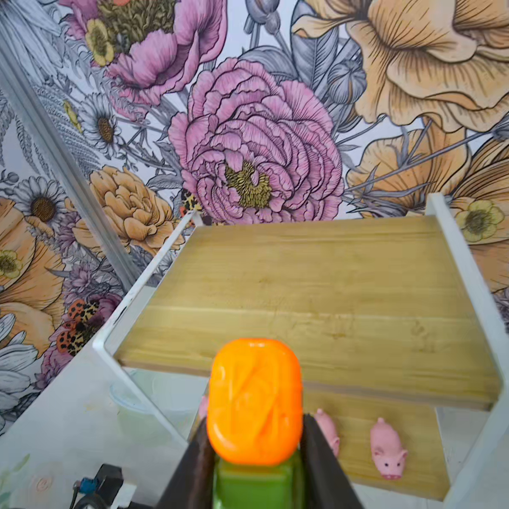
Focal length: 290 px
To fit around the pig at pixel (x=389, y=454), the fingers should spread 3.2 cm.
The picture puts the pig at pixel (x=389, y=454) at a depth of 28.3 cm.
